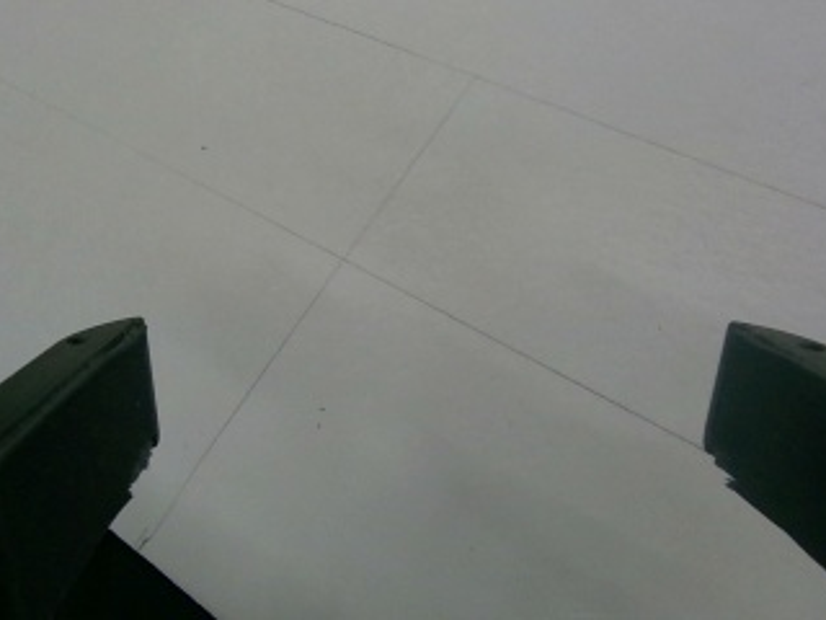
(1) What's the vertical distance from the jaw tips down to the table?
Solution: 6.1 cm
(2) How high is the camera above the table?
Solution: 16.8 cm
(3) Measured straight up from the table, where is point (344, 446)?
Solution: 0.0 cm
